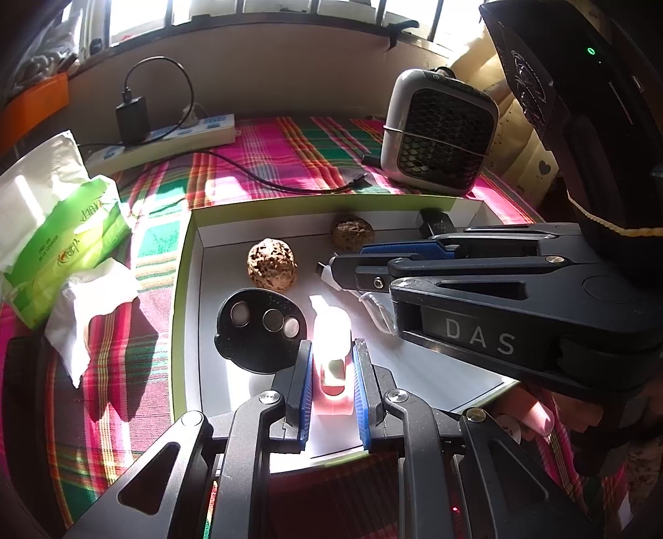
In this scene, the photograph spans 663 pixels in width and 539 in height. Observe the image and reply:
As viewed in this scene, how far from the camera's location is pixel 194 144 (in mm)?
265

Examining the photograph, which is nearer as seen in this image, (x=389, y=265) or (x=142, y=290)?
(x=389, y=265)

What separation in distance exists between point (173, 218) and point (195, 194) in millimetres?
38

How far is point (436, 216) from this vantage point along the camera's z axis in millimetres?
186

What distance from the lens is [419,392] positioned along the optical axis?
0.123m

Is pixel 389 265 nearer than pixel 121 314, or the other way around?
pixel 389 265

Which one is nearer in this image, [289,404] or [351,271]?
[289,404]

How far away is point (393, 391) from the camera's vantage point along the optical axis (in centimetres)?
8.1

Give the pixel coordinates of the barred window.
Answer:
(248, 12)

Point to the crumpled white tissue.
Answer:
(91,314)

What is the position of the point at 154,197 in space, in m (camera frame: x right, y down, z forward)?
(-0.176, -0.084, 0.201)

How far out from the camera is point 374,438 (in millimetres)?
64

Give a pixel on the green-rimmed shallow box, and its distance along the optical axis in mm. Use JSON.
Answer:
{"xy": [414, 373], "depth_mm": 130}

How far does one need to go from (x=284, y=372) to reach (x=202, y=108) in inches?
16.71

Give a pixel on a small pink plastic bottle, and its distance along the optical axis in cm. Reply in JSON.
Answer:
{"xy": [331, 348], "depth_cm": 11.0}

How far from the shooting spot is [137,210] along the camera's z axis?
0.188 meters

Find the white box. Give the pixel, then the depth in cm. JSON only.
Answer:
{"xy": [188, 265], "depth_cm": 12.6}

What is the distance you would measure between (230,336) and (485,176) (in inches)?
17.46

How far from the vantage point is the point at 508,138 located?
0.504m

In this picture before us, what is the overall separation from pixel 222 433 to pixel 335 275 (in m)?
0.097

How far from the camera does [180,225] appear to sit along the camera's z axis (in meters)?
0.178

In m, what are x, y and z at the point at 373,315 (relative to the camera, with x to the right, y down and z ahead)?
(0.024, 0.019, 0.142)
